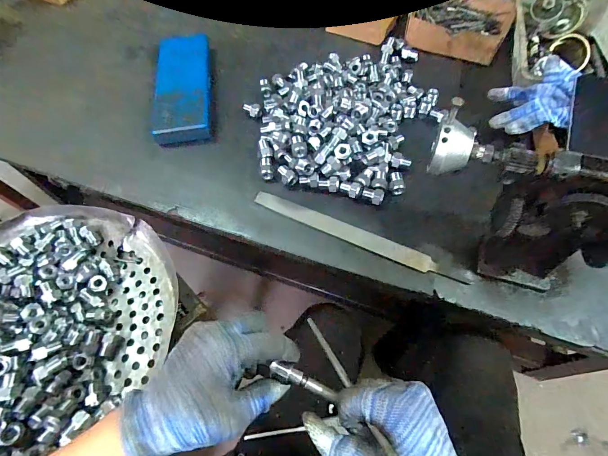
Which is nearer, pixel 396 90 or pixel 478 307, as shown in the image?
pixel 478 307

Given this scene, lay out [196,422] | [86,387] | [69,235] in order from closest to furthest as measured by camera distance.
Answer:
1. [196,422]
2. [86,387]
3. [69,235]

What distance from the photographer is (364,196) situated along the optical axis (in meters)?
0.469

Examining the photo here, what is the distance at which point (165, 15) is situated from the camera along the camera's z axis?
747 millimetres

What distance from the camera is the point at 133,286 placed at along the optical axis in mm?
502

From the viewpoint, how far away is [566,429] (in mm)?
828

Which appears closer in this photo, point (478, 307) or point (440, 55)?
point (478, 307)

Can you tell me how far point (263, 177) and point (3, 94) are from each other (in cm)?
55.5

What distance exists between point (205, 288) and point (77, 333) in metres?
0.602

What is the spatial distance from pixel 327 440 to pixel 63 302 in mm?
423

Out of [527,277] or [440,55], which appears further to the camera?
[440,55]

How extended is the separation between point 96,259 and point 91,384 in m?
0.176

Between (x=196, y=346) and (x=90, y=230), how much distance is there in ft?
1.239

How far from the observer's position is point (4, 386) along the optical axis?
14.90 inches

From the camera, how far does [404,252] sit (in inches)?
17.31

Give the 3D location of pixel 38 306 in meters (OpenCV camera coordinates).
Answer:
(-0.347, 0.102, 0.442)

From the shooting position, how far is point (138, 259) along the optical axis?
51.8 cm

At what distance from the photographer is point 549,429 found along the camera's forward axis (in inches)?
32.55

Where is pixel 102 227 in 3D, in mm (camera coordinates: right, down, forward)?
(-309, -1, 520)

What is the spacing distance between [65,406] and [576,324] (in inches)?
23.85

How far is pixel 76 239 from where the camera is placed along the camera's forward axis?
512 mm

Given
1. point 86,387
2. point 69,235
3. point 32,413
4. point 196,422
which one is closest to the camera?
point 196,422

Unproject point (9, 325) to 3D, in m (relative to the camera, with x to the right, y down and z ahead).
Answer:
(-0.367, 0.122, 0.423)
